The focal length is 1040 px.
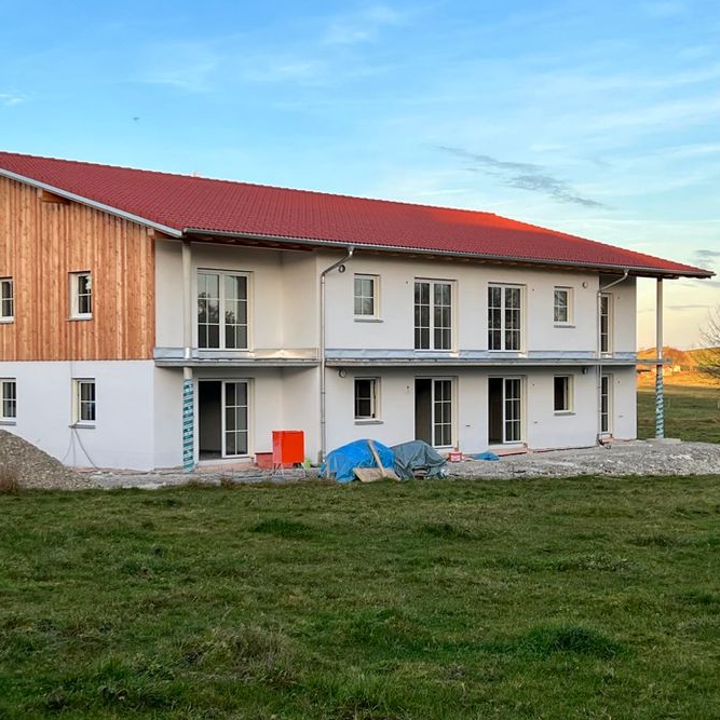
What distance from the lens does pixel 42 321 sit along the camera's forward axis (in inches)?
982

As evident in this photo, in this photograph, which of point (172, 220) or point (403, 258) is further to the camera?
point (403, 258)

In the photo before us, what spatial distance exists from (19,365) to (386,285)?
30.1 feet

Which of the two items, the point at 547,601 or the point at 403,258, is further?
the point at 403,258

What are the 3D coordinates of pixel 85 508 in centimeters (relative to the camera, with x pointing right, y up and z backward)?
(-429, -233, -1630)

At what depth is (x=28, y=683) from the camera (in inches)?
274

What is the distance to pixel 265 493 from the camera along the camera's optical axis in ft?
61.1

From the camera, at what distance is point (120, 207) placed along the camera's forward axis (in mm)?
22294

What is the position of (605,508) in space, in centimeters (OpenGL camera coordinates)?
(390, -237, -1654)

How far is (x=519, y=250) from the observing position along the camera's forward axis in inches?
1134

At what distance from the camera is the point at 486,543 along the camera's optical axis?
43.3 feet

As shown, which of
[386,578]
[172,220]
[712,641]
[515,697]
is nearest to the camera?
[515,697]

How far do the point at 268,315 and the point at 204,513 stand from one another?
9.79m

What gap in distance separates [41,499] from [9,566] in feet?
21.9

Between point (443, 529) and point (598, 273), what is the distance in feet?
63.1

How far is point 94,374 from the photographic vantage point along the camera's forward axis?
23574 millimetres

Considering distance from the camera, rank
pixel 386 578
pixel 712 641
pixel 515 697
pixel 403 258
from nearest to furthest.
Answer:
pixel 515 697 < pixel 712 641 < pixel 386 578 < pixel 403 258

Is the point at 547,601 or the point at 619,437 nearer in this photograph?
the point at 547,601

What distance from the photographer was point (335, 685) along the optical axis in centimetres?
696

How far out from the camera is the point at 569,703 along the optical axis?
6.76 m

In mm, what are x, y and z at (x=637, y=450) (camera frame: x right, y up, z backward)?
(7652, -2501, -28639)

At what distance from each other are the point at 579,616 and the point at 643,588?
158 centimetres

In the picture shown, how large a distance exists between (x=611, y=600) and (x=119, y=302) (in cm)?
1584
